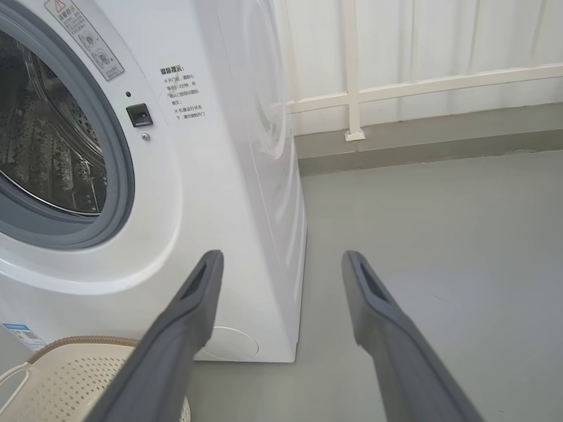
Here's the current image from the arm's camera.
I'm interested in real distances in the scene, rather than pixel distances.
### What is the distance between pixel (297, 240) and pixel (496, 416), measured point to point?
15.7 in

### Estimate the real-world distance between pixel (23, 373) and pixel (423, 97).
53.2 in

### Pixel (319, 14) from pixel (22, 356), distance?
45.6 in

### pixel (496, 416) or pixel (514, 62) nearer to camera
pixel (496, 416)

